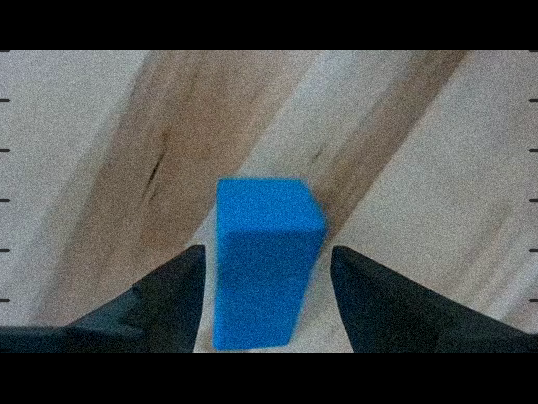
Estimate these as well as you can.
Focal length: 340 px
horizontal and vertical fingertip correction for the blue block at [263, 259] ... left 0.004 metres, up 0.005 metres
